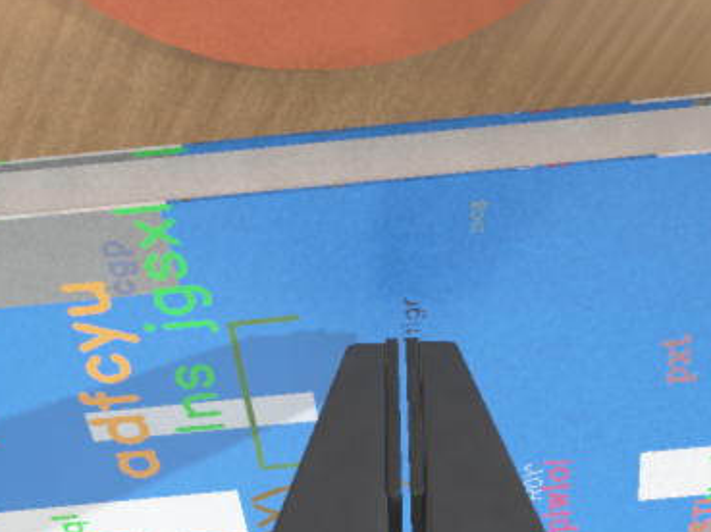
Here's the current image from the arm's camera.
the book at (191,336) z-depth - 6 in
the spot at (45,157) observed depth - 6 in
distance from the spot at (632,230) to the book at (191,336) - 3 in
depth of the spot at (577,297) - 6 in
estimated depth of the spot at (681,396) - 7 in
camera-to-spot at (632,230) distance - 6 in
